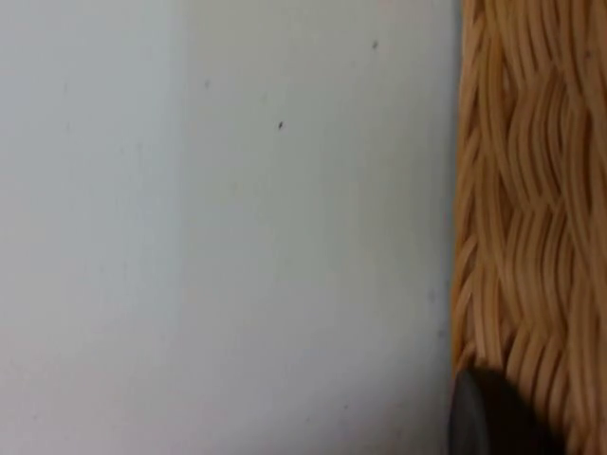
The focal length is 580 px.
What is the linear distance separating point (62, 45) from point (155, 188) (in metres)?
0.034

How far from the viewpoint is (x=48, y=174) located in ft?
0.387

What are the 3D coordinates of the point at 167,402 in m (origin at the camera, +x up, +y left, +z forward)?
(-0.036, 0.031, 0.130)

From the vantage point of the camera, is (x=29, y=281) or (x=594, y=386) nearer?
(x=594, y=386)

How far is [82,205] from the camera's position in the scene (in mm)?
121

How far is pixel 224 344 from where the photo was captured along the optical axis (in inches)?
5.30

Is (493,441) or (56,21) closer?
(493,441)

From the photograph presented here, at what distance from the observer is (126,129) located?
0.126 meters

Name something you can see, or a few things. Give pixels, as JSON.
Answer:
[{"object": "white table", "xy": [228, 237]}, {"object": "woven wall", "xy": [531, 189]}]

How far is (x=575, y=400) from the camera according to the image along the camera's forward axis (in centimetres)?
9.0

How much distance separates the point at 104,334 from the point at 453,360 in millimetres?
72

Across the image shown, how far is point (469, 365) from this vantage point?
0.115 meters

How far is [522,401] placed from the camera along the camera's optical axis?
9.8 centimetres

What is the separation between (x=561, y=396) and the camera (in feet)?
0.302

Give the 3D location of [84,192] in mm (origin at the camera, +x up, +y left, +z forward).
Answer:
(9, 46, 121)

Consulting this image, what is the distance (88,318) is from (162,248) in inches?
0.83

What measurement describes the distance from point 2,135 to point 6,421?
0.055 m
